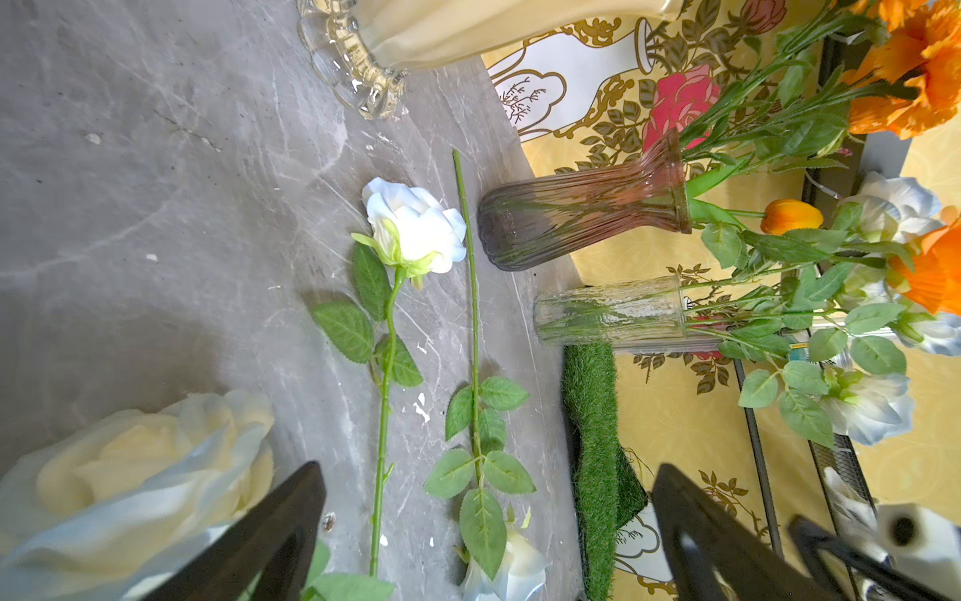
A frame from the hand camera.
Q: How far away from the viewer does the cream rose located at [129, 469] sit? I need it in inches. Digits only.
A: 4.3
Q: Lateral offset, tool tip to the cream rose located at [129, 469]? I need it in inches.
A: 4.6 left
